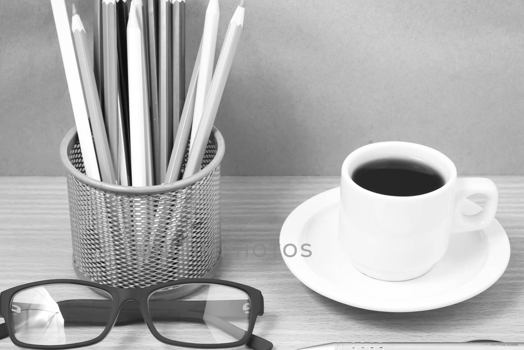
Q1. What's the depth to the metal mesh pencil holder?
A1. ~56.0 centimetres

Q2. how about the eyeglasses, is it farther than 25 centimetres from the camera
Return a boolean.
A2. True

Q3. Camera distance of the pencil near (72, 74)?
A3. ~56.6 centimetres

Q4. Estimate how far the metal mesh pencil holder near (144, 223) lies from the pencil near (72, 74) in the physical scene.
A4. ~9.1 centimetres

